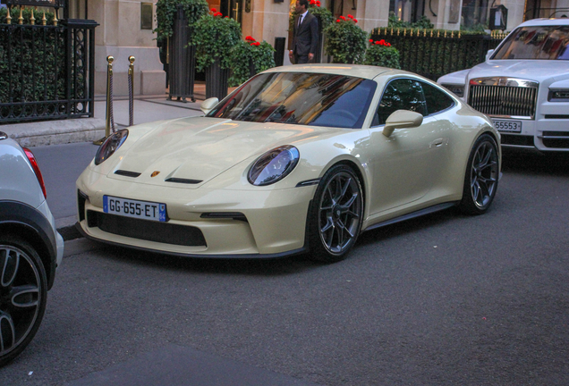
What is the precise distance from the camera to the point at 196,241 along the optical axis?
15.7ft

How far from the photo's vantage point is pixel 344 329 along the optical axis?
4.04 metres

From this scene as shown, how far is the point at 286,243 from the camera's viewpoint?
485cm

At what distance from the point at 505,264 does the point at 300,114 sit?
1.94m

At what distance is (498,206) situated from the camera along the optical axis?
24.6 ft

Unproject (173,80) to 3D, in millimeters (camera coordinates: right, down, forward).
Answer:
(-2201, -2219, 14500)

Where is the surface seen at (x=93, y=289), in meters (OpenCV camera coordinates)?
(-1.18, 0.60, 4.54)

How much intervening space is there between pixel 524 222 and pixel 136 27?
33.9ft

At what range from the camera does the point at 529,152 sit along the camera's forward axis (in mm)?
11531

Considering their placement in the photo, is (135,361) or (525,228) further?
(525,228)

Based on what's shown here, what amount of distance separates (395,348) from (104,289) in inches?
73.1

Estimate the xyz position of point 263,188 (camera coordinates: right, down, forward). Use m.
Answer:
(-0.14, -0.03, 4.77)

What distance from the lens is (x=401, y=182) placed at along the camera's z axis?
5930mm

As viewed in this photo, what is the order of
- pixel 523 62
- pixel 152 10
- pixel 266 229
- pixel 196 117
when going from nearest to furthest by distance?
1. pixel 266 229
2. pixel 196 117
3. pixel 523 62
4. pixel 152 10

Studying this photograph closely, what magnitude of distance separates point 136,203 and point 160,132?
989 mm

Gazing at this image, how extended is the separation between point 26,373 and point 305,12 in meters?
10.4

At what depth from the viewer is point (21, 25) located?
884 centimetres

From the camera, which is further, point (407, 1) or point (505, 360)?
point (407, 1)

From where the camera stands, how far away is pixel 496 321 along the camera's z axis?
4.28 meters

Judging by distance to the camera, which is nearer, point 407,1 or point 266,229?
point 266,229

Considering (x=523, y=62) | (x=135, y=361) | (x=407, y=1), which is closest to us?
(x=135, y=361)

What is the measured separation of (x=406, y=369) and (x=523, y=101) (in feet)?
21.6

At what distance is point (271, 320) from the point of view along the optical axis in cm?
413
